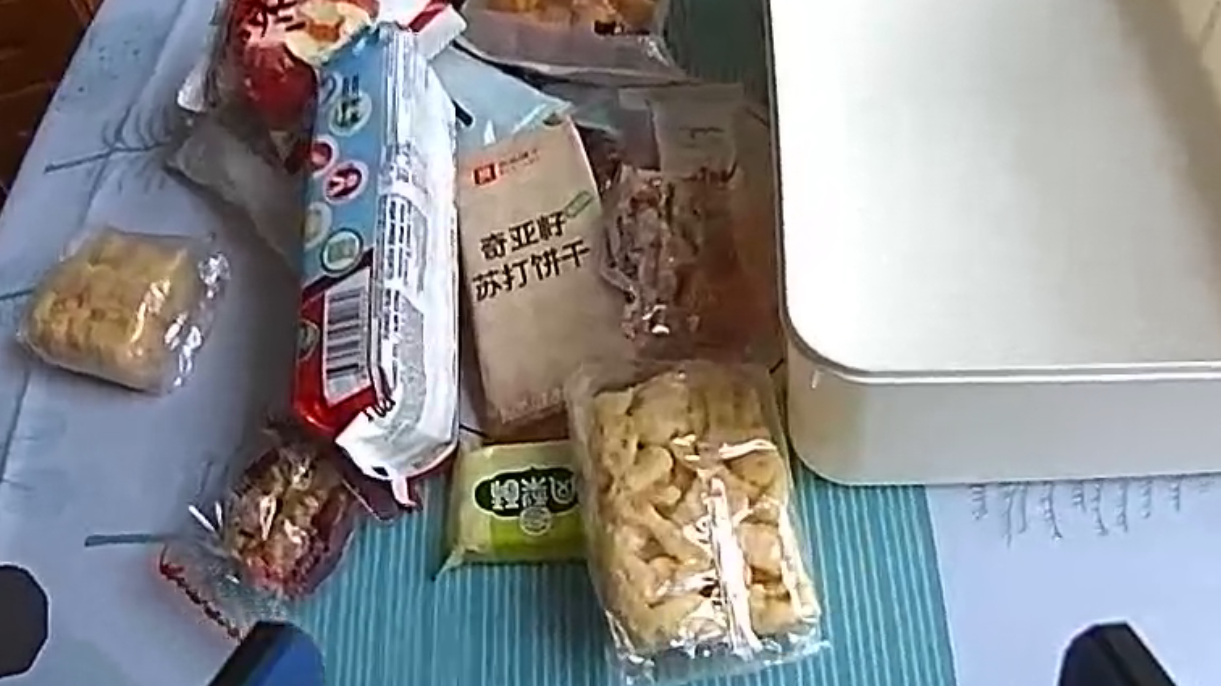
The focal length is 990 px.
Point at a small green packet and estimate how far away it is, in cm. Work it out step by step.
Location: (516, 514)
Opposite edges: (508, 443), (514, 564)
Size in pixels = √((514 − 508)² + (564 − 443)²) = 121 px
Actual size ≈ 4.1 cm
Distance = focal length × actual size ÷ size in pixels = 990 × 4.1 ÷ 121 = 33.5 cm
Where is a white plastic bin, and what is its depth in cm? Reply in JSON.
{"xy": [1078, 409], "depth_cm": 27.6}
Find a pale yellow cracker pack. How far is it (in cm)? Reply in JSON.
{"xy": [117, 309], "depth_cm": 35.2}
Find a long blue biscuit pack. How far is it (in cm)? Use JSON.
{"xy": [375, 231], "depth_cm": 30.5}
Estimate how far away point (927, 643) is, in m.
0.304
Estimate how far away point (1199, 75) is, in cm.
44.3
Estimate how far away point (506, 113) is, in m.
0.401
